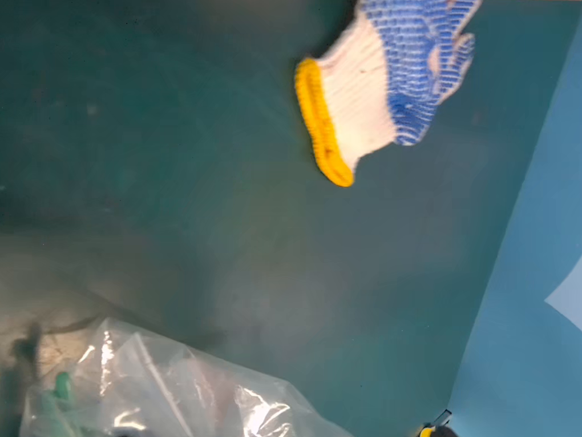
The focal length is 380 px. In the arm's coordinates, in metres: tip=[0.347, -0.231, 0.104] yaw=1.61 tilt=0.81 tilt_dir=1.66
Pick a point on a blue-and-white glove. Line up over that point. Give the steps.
Blue-and-white glove: at (373, 89)
Going straight down, the gripper lands at: (120, 284)
Offset right in the image ~ 0.135 m
Offset up in the image ~ 0.057 m
Image right, in the arm's axes = (cos(yaw), sin(yaw)) = (cos(1.61), sin(1.61)) = (-0.039, 0.999)
Image up, in the arm's axes = (-sin(yaw), cos(yaw)) = (-0.999, -0.039)
Move = offset right * image right + offset up * image up = 0.135 * (-0.039, 0.999) + 0.057 * (-0.999, -0.039) = (-0.062, 0.133) m
Target = tip + move = (0.347, -0.231) + (-0.062, 0.133) = (0.285, -0.098) m
Length of the move = sqrt((-0.062)**2 + 0.133**2) = 0.147 m
Lined up already (within 0.02 m)? 0.147 >= 0.02, so no
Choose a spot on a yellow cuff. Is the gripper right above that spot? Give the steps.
Yellow cuff: at (335, 168)
Going straight down, the gripper lands at: (120, 284)
Offset right in the image ~ 0.120 m
Offset up in the image ~ 0.018 m
Image right, in the arm's axes = (cos(yaw), sin(yaw)) = (cos(1.61), sin(1.61)) = (-0.039, 0.999)
Image up, in the arm's axes = (-sin(yaw), cos(yaw)) = (-0.999, -0.039)
Move = offset right * image right + offset up * image up = 0.120 * (-0.039, 0.999) + 0.018 * (-0.999, -0.039) = (-0.023, 0.119) m
Target = tip + move = (0.347, -0.231) + (-0.023, 0.119) = (0.324, -0.112) m
Length of the move = sqrt((-0.023)**2 + 0.119**2) = 0.121 m
Lined up (within 0.02 m)? 0.121 >= 0.02, so no
